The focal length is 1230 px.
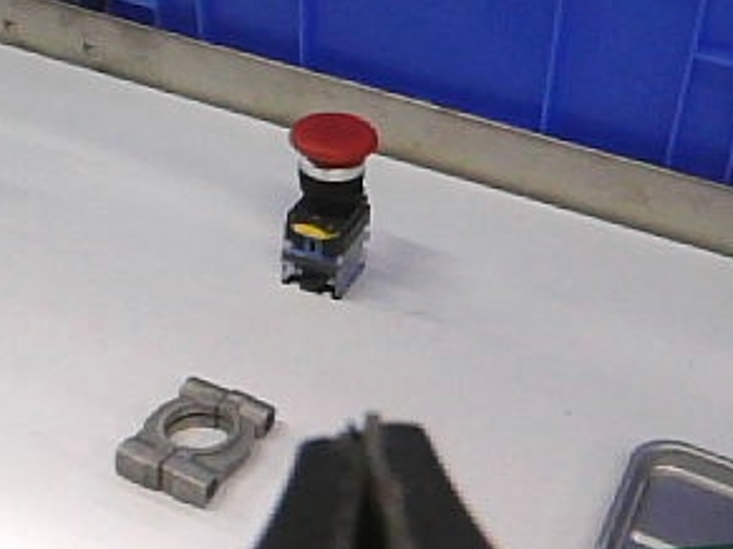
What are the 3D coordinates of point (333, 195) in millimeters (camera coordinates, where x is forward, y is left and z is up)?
(521, 14, 34)

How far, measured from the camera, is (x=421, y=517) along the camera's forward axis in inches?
3.77

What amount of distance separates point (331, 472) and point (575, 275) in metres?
0.477

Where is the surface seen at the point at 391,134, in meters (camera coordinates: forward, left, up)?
(0.642, -0.013, 0.073)

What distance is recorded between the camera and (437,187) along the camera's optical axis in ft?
2.047

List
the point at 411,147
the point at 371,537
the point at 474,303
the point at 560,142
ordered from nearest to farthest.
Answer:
1. the point at 371,537
2. the point at 474,303
3. the point at 560,142
4. the point at 411,147

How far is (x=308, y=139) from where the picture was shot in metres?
0.512

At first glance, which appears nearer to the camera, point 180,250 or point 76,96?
point 180,250

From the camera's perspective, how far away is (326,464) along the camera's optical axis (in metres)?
0.107

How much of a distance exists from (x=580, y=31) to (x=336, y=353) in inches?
7.50

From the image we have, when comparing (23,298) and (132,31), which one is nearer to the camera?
(23,298)

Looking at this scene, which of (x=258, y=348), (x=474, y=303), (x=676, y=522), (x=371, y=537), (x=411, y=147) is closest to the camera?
(x=371, y=537)

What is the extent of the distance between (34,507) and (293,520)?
362 mm

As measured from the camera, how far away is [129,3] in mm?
684

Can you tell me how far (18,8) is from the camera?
707 mm

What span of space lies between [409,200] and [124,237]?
141 mm

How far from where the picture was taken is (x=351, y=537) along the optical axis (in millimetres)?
94

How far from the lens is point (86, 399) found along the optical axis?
481 millimetres

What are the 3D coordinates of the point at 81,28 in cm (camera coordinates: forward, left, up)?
(69.5, 16.2, 14.0)

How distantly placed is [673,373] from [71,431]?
0.802 ft

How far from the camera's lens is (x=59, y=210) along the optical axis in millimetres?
584

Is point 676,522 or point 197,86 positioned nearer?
point 676,522

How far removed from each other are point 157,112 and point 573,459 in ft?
1.028
